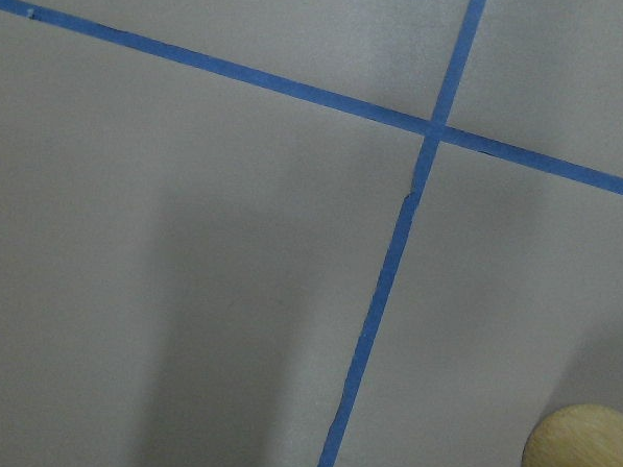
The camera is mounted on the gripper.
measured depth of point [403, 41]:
31.9 cm
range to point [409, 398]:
32.0 cm
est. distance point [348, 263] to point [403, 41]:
15.1 cm
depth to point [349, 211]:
32.2 cm
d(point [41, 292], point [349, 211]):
22.0 cm
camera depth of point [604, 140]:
31.2 cm
